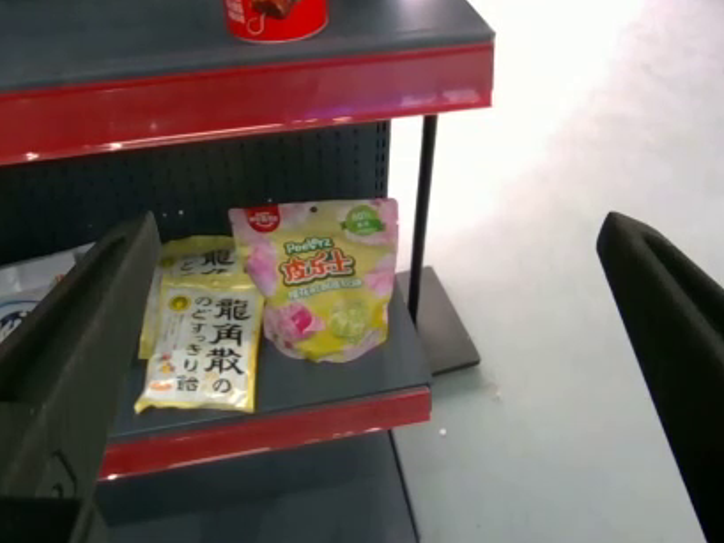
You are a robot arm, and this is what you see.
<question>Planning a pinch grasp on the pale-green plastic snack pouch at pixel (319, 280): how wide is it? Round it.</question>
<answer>6 inches.</answer>
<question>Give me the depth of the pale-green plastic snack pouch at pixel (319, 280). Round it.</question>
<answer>25 inches.</answer>
